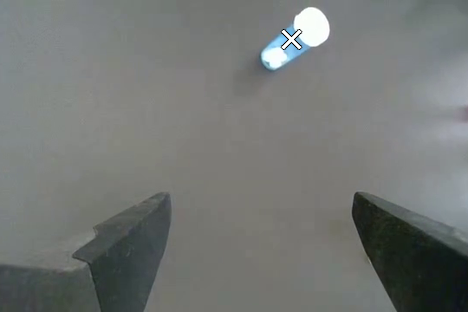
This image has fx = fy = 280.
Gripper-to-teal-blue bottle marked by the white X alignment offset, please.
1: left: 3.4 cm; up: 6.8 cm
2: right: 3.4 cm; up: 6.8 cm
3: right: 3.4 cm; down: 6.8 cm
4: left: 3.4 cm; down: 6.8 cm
2

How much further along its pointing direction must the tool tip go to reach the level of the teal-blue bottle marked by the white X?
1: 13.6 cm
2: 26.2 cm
1

